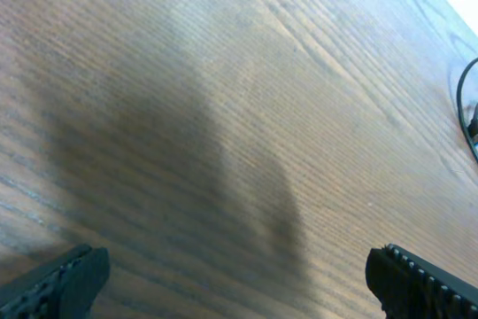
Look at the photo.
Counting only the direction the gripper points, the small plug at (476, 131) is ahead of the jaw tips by 22.3 cm.
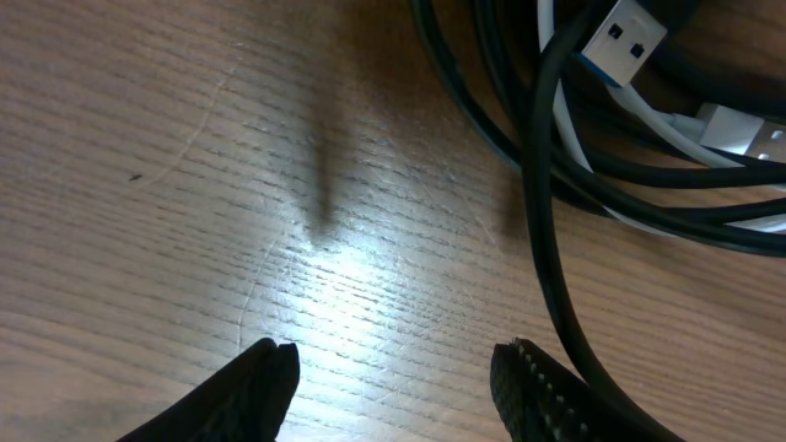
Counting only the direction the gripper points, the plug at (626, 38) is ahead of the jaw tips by 1.0 cm.
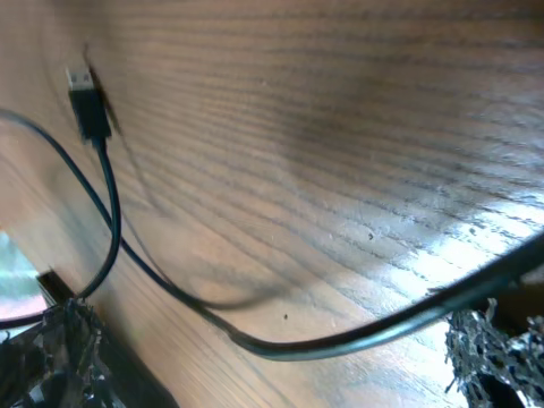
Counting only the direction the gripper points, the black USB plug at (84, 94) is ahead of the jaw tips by 12.6 cm.
